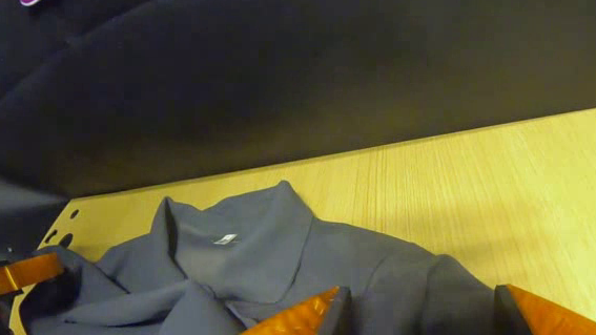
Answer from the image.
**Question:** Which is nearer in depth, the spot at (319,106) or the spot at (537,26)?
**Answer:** the spot at (537,26)

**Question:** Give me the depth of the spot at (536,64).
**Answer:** approx. 226 millimeters

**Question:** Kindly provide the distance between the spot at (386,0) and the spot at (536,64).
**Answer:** approx. 151 millimeters

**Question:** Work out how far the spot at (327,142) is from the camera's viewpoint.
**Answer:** approx. 350 millimeters

